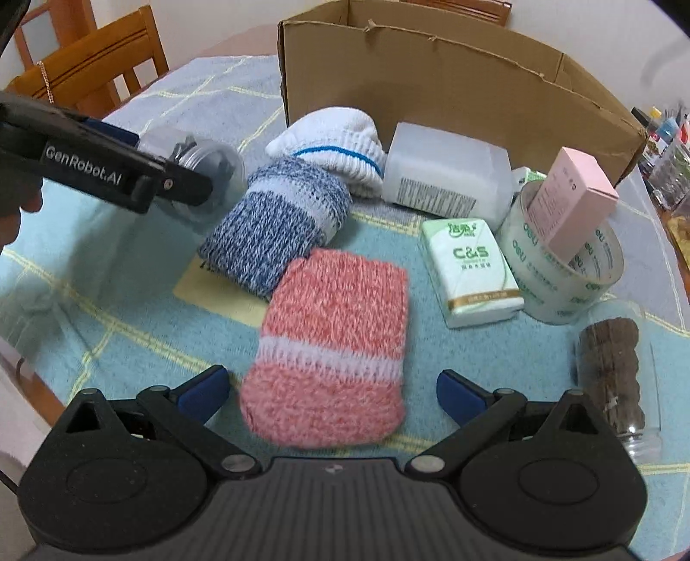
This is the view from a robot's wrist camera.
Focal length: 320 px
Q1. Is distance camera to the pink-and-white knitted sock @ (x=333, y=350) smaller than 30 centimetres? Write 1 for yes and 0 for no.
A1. 1

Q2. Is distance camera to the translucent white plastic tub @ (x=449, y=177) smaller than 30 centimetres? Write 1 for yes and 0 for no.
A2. 1

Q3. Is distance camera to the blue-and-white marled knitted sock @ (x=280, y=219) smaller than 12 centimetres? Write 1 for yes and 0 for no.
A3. 0

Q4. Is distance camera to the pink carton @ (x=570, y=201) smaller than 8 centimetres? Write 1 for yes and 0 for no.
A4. 0

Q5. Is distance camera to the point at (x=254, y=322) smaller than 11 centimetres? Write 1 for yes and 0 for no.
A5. 0

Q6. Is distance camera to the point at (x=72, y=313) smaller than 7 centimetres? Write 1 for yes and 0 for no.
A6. 0

